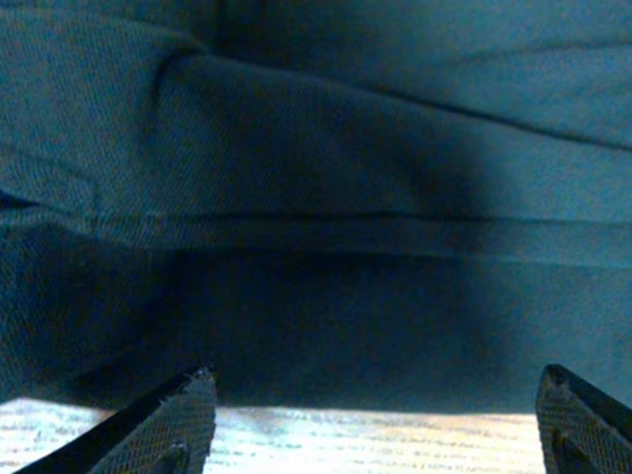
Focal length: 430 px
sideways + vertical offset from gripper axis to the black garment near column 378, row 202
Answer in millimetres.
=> Right by 4 millimetres, then up by 27 millimetres.
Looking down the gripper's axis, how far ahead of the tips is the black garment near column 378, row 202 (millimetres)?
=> About 44 millimetres.
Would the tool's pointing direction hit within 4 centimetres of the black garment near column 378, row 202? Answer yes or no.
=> Yes.
